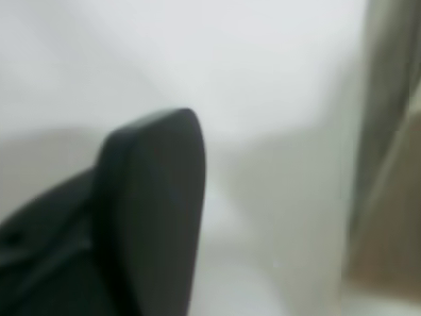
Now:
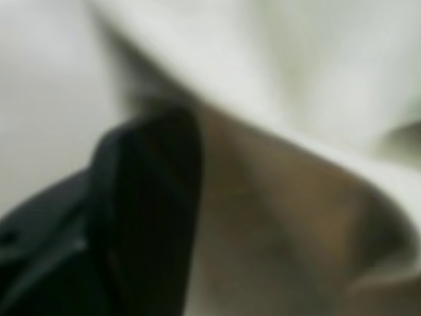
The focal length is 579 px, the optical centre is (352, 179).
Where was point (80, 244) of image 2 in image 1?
on the gripper
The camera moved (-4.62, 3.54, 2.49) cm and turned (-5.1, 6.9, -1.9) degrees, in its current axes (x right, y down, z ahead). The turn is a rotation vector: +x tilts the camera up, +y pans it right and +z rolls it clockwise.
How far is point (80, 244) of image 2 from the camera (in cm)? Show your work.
Same point in image 1: it moves with the camera, so can't triangulate
Depth ~ 7.7 cm
